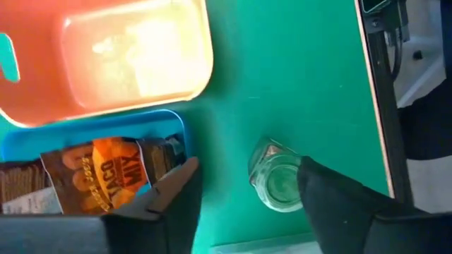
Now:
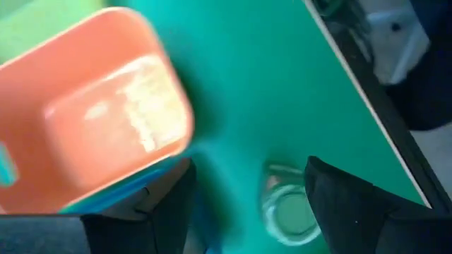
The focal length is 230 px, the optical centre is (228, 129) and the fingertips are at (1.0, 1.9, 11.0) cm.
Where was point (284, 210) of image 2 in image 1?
[275, 177]
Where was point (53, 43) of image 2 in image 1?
out of view
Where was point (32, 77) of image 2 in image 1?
out of view
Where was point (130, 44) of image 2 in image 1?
out of view
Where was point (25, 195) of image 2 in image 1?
[26, 97]
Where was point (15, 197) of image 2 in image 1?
[17, 94]
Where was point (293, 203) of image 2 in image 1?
[285, 173]
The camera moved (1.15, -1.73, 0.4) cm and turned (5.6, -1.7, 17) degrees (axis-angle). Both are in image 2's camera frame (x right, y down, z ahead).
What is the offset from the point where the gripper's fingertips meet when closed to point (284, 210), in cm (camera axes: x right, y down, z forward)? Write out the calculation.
Match in image 1: (275, 177)
Lens distortion: small
Without the rotation = (275, 177) rotated by (-5.6, 1.7, -17) degrees = (299, 184)
Parallax in y = 184 - 210 = -26 px
Pixels from centre = 184 - 129 = 55 px
Depth = (focal length * move down - pixels from centre * move ahead) / parallax = (230 * (-1.73) - 55 * 0.4) / (-26) = (-397.9 - 22) / (-26) = -419.9 / (-26) = 16.1 cm
Right of the camera = (x - centre x) * depth / focal length = (284 - 228) * 16.1 / 230 = 3.9 cm
Down from the camera = (y - centre y) * depth / focal length = (210 - 129) * 16.1 / 230 = 5.7 cm
From the fingertips = (right, down, depth) - fingertips = (3.9, 5.7, 16.1) - (1.0, 1.9, 11.0) = (2.9, 3.8, 5.1) cm
Would the fingertips close on that exact spot? no
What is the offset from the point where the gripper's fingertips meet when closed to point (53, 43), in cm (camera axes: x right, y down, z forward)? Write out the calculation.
Match in image 1: out of view, so can't triangulate
Estimated depth ~ 21.0 cm
Right of the camera ~ -16.2 cm
Down from the camera ~ -8.0 cm
From the fingertips = (right, down, depth) - fingertips = (-16.2, -8.0, 21.0) - (1.0, 1.9, 11.0) = (-17.2, -9.9, 10.0) cm
Would the fingertips close on that exact spot? no
